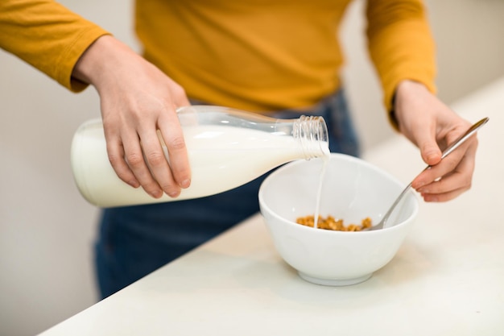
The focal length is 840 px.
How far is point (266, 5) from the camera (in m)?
0.952
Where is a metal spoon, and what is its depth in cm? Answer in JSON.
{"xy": [443, 156], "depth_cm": 80.0}
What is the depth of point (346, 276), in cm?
75.5
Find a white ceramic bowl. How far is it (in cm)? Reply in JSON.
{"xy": [342, 202], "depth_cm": 85.0}
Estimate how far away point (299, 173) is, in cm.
83.9
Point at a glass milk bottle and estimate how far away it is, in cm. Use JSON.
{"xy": [208, 154], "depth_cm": 75.5}
